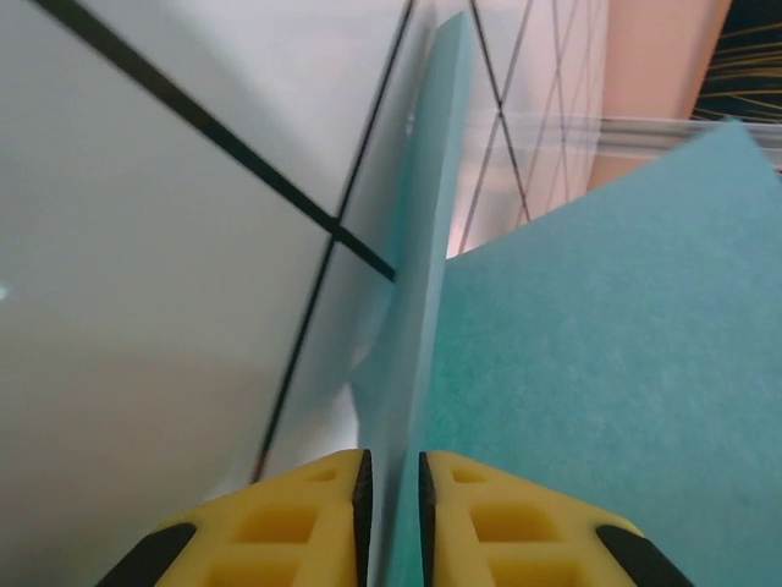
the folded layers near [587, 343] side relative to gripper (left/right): Right.
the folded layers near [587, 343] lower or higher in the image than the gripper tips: Higher.
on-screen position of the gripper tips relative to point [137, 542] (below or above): Above.
